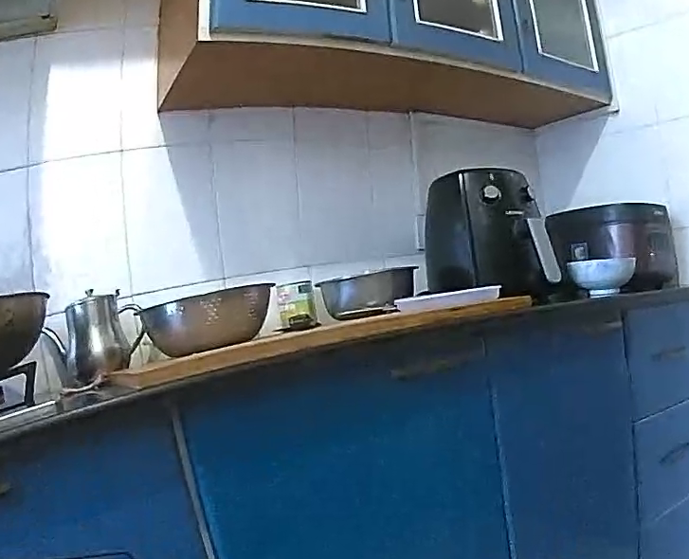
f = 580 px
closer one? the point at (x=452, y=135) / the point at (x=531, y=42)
point at (x=531, y=42)

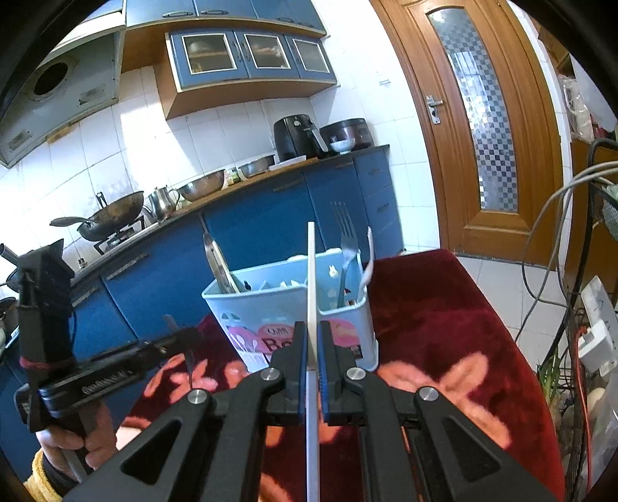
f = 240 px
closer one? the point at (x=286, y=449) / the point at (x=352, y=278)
point at (x=286, y=449)

